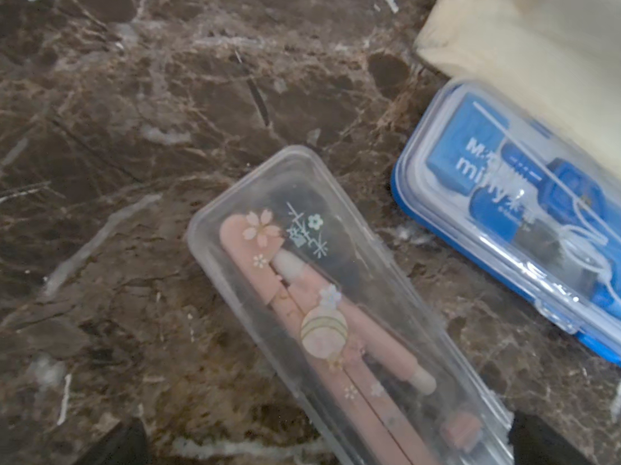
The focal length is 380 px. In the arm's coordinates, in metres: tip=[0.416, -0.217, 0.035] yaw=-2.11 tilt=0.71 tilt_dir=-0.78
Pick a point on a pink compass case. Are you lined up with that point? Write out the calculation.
Pink compass case: at (251, 252)
Spot straight below the gripper: (315, 418)
Error right in the image ≈ -0.021 m
Error up in the image ≈ 0.045 m
Image right, in the arm's axes = (cos(yaw), sin(yaw)) = (cos(-2.11), sin(-2.11)) = (-0.513, -0.858)
Image up, in the arm's axes = (-sin(yaw), cos(yaw)) = (0.858, -0.513)
Move = error right × image right + error up × image up = -0.021 × (-0.513, -0.858) + 0.045 × (0.858, -0.513) = (0.049, -0.005) m
Goal = tip + move = (0.416, -0.217) + (0.049, -0.005) = (0.465, -0.222) m
Length of the move = √(0.049² + (-0.005)²) = 0.049 m
Lined up (within 0.02 m)? 0.049 ≥ 0.02, so no
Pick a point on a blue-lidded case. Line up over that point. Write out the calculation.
Blue-lidded case: at (618, 275)
Spot straight below the gripper: (315, 418)
Error right in the image ≈ 0.100 m
Error up in the image ≈ 0.040 m
Image right, in the arm's axes = (cos(yaw), sin(yaw)) = (cos(-2.11), sin(-2.11)) = (-0.513, -0.858)
Image up, in the arm's axes = (-sin(yaw), cos(yaw)) = (0.858, -0.513)
Move = error right × image right + error up × image up = 0.100 × (-0.513, -0.858) + 0.040 × (0.858, -0.513) = (-0.017, -0.106) m
Goal = tip + move = (0.416, -0.217) + (-0.017, -0.106) = (0.399, -0.323) m
Length of the move = √((-0.017)² + (-0.106)²) = 0.107 m
Lined up to begin with (within 0.02 m)? 0.107 ≥ 0.02, so no
